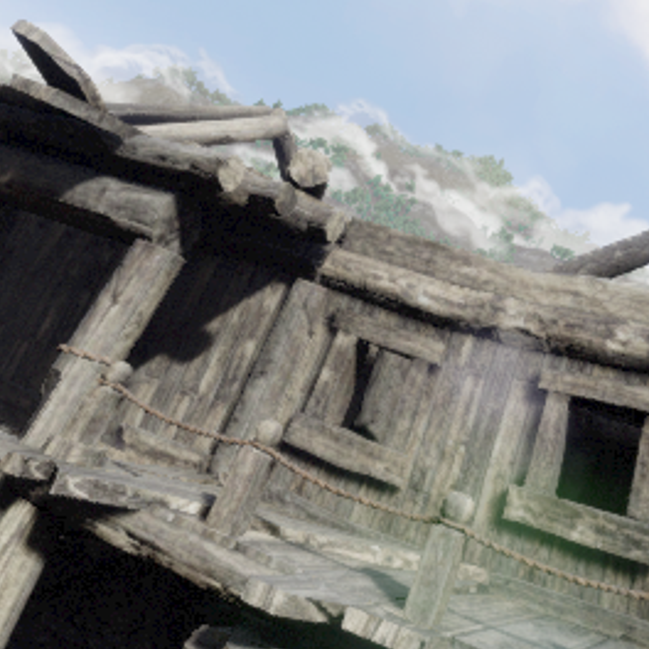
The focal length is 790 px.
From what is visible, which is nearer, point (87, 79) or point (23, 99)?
point (87, 79)

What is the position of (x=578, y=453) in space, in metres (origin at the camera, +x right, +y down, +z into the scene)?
(4.40, 2.23, 13.06)

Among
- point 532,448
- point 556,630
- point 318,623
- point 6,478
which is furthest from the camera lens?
point 532,448

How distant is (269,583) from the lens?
462cm

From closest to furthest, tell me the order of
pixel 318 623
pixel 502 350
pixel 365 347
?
pixel 318 623 → pixel 502 350 → pixel 365 347

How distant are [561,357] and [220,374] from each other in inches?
145

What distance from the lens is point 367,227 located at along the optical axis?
875 cm

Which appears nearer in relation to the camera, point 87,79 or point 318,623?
point 318,623

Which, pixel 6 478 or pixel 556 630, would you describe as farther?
pixel 6 478

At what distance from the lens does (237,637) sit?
5091 mm

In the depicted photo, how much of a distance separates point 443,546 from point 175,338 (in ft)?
16.9

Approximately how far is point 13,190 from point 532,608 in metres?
5.86

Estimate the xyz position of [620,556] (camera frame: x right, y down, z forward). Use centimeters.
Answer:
(252, 197, 643)

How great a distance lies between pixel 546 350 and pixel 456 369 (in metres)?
0.94

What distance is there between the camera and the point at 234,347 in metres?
8.93

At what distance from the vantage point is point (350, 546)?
246 inches

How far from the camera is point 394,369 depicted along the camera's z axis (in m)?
10.8

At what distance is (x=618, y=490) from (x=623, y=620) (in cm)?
952

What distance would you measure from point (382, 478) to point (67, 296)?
4.74 m

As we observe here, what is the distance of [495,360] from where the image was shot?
24.7ft

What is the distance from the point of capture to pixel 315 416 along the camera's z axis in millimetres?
8180

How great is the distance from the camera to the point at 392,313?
8.31m

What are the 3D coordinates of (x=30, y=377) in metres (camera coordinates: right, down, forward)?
(-3.18, 0.56, 10.01)
